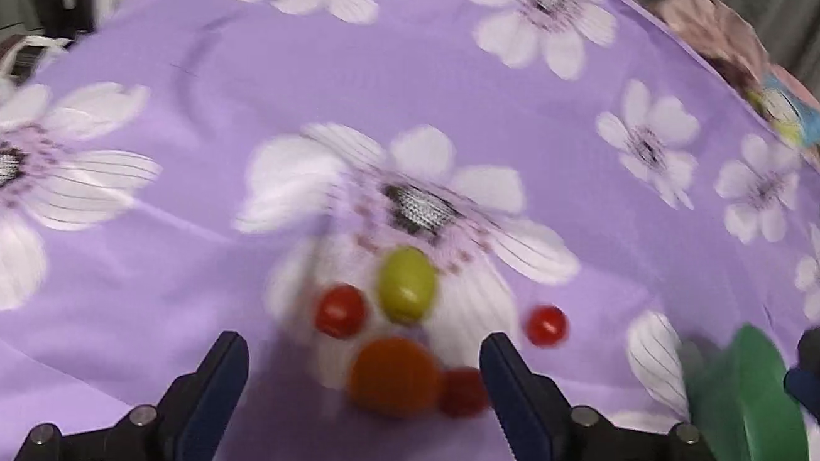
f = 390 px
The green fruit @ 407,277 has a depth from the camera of 19.7cm.
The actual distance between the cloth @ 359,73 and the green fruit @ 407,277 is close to 25.5cm.
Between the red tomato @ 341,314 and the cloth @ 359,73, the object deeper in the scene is the cloth.
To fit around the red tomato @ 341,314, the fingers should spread 2.4cm.
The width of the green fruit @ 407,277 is 3.1cm.
